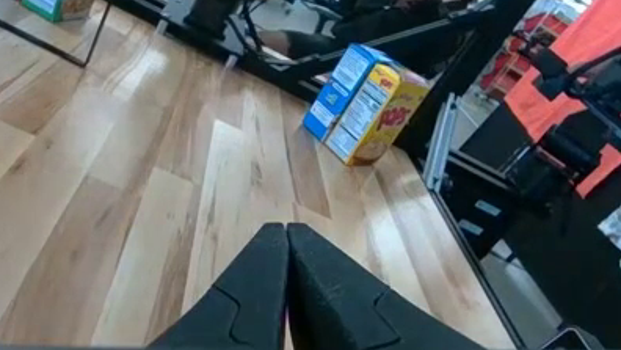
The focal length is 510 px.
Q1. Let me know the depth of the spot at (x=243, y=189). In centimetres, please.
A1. 45.5 centimetres

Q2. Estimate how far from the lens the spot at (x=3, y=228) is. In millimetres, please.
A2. 270 millimetres

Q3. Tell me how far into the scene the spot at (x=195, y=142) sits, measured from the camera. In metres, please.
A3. 0.477 metres

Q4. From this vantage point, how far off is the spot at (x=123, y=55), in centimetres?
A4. 54.7 centimetres

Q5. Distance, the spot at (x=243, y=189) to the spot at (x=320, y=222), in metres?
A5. 0.081 metres

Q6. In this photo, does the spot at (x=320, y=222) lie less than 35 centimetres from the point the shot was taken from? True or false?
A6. False

